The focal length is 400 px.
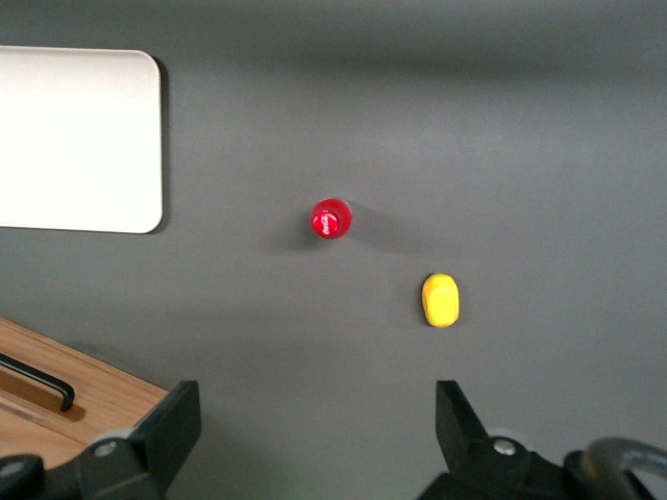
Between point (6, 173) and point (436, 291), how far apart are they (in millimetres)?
679

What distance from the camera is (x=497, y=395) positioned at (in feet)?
2.080

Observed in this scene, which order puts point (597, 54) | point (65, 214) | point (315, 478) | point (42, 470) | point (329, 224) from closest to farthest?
point (42, 470) < point (329, 224) < point (597, 54) < point (65, 214) < point (315, 478)

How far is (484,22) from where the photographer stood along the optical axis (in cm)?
55.8

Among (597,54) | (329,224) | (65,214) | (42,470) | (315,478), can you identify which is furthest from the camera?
(315,478)

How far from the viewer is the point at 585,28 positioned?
0.554 meters

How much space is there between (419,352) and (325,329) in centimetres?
15.1

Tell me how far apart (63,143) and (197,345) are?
372 mm

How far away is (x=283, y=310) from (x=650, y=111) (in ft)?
1.993

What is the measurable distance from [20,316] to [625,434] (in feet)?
3.269

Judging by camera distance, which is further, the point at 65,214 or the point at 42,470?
the point at 65,214

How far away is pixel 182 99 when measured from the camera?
1.936ft

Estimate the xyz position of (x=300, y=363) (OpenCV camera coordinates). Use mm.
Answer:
(-60, 180, 640)

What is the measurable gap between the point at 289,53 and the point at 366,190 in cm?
22.5

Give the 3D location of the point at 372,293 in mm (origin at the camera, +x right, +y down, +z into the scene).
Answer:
(52, 66, 619)

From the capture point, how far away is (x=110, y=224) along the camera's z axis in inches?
24.39

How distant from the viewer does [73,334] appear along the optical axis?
650 millimetres

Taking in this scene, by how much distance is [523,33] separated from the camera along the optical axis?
1.830ft

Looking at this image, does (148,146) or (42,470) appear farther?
(148,146)

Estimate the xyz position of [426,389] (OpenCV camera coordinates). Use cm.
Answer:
(14.0, 22.1, 63.8)

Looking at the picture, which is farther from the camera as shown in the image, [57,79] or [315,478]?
[315,478]

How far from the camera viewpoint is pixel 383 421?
0.649 metres

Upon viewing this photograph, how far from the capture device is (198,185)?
607mm
